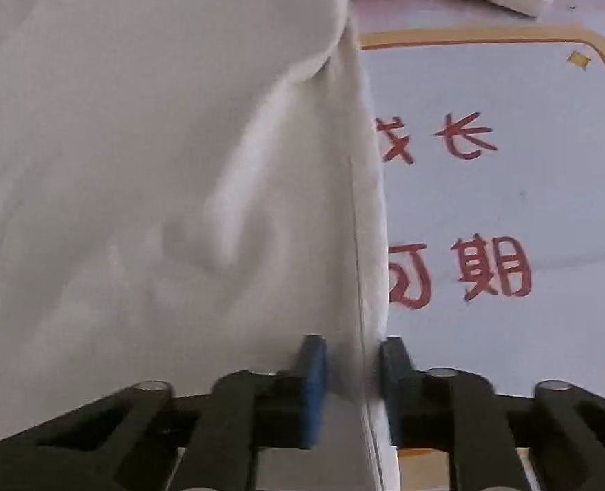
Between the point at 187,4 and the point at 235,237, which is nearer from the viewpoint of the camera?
the point at 235,237

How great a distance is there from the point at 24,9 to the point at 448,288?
0.351 meters

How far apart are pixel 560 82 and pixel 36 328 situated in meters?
0.264

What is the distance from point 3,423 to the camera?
16.8 centimetres

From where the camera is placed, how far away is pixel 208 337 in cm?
17.6

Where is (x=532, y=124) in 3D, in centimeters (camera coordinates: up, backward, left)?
(5.4, -21.0, -10.3)

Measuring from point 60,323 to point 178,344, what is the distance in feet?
0.174

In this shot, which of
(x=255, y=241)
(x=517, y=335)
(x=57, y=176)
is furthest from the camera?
(x=57, y=176)

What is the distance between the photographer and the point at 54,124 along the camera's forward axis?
24.2 cm

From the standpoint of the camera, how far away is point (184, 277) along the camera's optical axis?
0.618ft

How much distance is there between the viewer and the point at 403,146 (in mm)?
212

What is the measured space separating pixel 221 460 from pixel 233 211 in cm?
13.7

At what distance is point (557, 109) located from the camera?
214 millimetres

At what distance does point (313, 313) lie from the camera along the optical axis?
0.549 feet

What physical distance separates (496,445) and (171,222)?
0.524ft

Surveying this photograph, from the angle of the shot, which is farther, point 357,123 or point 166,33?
point 166,33

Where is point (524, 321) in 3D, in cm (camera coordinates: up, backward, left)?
(-2.8, -16.8, -7.8)

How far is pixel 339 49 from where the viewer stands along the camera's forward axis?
234mm

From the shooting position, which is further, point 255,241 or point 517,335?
point 255,241

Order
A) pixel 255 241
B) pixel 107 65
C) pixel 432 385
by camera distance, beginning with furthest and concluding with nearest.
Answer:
pixel 107 65 → pixel 255 241 → pixel 432 385

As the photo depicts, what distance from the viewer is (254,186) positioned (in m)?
0.202

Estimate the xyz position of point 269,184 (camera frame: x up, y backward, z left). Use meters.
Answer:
(0.024, -0.202, 0.013)

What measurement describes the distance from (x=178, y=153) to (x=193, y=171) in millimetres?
15
